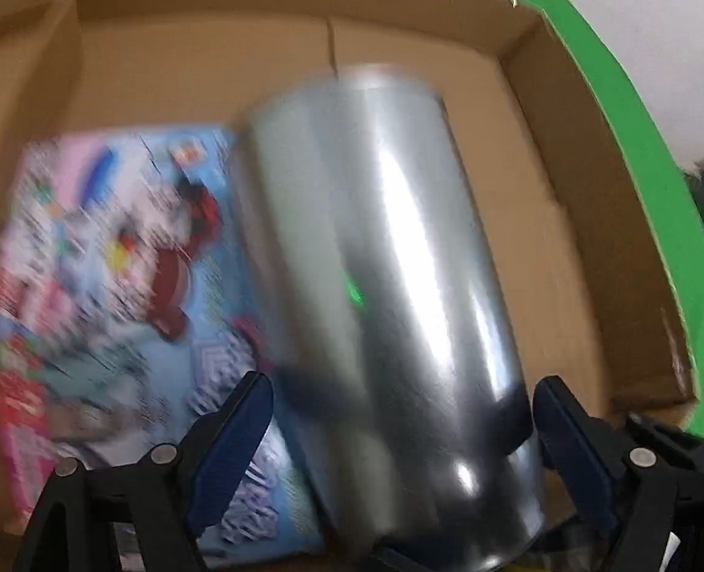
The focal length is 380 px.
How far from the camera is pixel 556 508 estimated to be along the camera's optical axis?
0.12m

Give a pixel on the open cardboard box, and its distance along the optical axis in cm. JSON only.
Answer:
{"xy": [520, 25], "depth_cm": 26.4}

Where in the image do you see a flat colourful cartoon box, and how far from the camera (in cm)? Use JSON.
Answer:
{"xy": [109, 277], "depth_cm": 13.6}

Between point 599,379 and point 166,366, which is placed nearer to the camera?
point 166,366

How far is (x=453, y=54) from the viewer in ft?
0.97

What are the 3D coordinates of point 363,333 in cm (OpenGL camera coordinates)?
(0.3, -1.3, -10.6)

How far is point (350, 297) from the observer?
0.351ft

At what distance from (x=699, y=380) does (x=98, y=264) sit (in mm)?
552

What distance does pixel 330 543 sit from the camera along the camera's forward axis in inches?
5.26

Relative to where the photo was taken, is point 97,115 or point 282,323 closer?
point 282,323

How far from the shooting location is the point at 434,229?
0.358ft

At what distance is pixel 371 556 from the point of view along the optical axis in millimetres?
96

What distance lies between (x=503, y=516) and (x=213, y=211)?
164 mm

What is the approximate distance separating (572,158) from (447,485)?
0.917 ft

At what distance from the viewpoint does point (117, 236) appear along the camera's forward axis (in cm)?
14.0

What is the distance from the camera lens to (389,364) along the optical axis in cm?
10.5

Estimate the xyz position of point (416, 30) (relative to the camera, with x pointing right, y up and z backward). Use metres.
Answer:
(0.052, 0.230, -0.278)

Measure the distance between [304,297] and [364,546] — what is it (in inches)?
3.35

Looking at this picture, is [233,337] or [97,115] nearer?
[233,337]

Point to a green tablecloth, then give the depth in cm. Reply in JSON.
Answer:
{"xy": [674, 190], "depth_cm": 40.8}

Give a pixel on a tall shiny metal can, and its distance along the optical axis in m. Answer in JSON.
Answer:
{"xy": [391, 277], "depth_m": 0.106}
